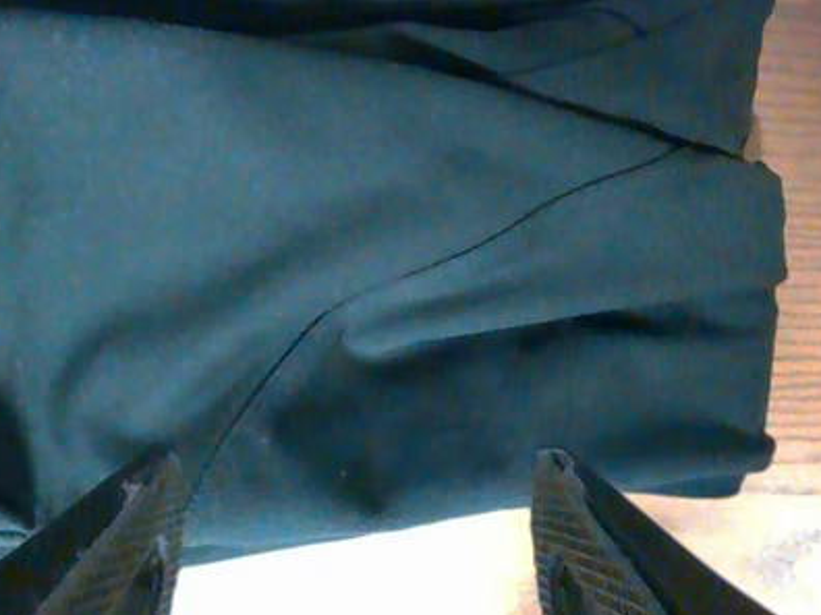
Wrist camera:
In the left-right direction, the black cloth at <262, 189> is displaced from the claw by 2.5 centimetres left.
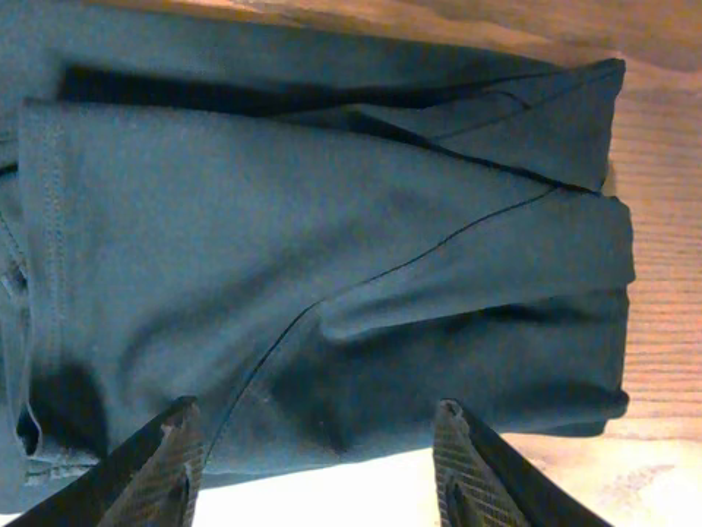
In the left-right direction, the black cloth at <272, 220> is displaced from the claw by 1.7 centimetres left.
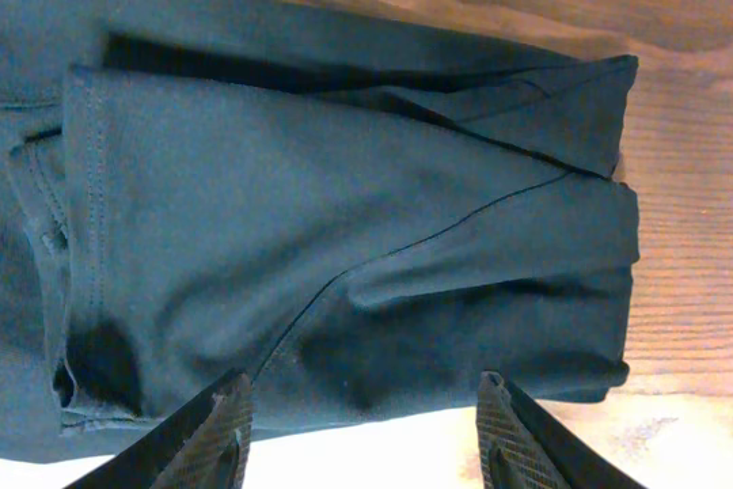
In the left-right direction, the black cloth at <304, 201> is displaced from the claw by 2.5 centimetres left.
